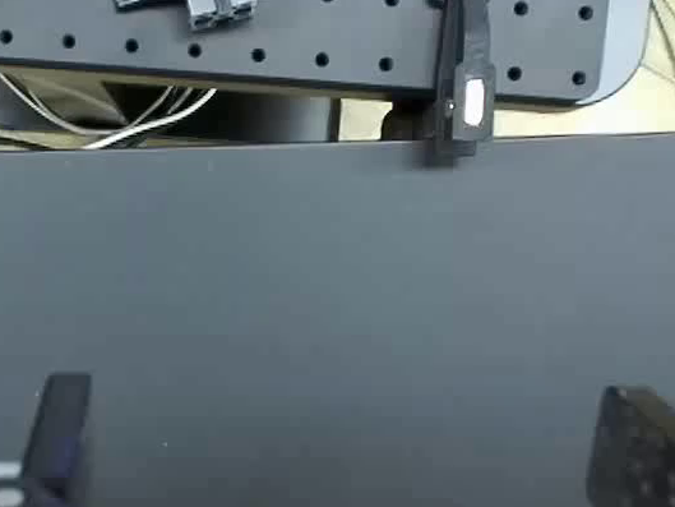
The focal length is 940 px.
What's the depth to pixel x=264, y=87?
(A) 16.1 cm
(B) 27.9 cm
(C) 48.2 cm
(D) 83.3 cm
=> C
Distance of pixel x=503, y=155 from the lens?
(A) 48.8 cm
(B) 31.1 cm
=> A
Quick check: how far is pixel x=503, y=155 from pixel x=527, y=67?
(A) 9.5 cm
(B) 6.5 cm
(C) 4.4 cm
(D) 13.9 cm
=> C
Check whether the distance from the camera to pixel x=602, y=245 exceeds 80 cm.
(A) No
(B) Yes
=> A
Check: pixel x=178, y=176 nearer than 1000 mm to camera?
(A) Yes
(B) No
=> A
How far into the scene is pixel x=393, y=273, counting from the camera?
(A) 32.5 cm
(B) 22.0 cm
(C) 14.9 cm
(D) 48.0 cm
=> D
